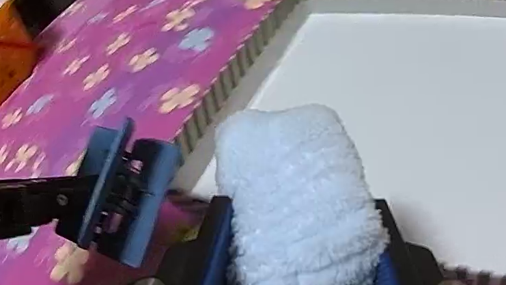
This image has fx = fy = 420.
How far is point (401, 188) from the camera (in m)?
0.23
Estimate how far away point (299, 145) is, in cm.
11.7
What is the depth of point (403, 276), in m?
0.09
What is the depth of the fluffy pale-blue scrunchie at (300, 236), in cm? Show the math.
True size ~ 3.9 cm
Edges: (233, 236), (386, 231)
Apparent size = sqrt((386 - 233)**2 + (236 - 231)**2) = 153 px
Depth = focal length * true size / apparent size = 420 * 3.9 / 153 = 10.7 cm
